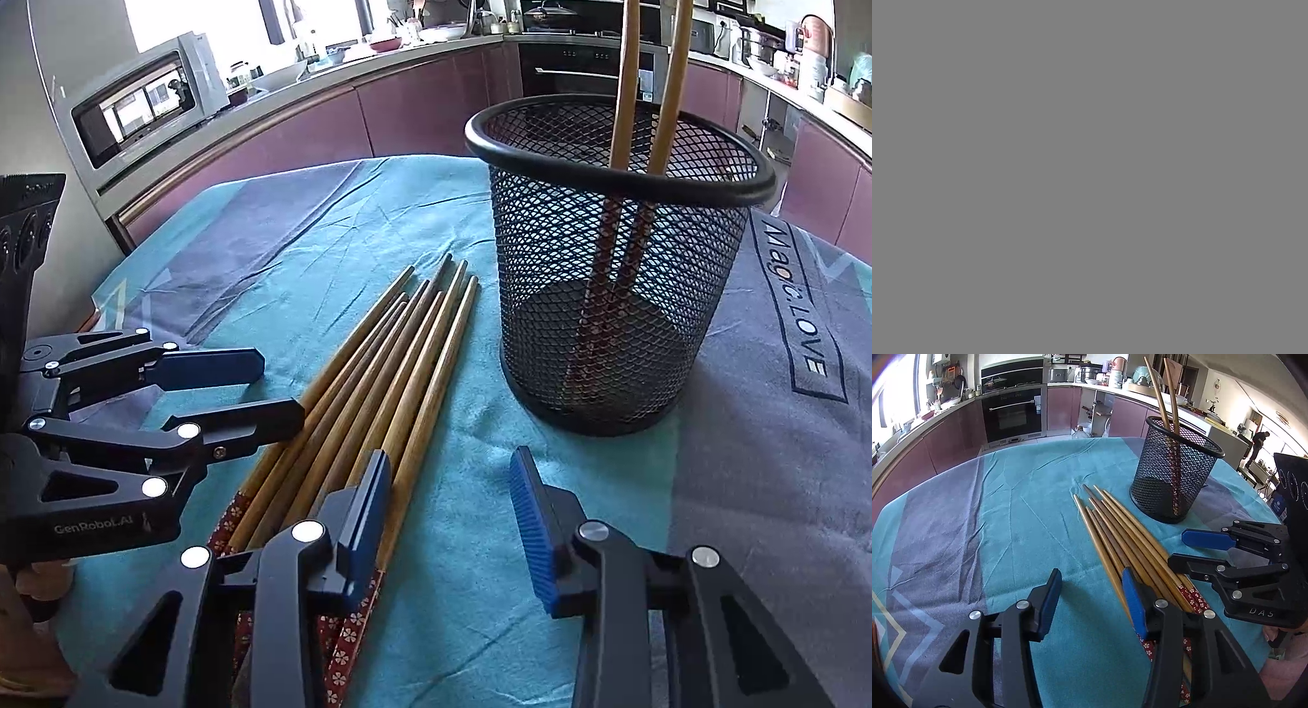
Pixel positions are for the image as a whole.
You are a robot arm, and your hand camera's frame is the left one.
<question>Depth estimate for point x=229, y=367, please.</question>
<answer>approx. 16.3 cm</answer>
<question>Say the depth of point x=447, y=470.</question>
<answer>approx. 12.9 cm</answer>
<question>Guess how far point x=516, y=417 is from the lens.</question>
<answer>approx. 13.9 cm</answer>
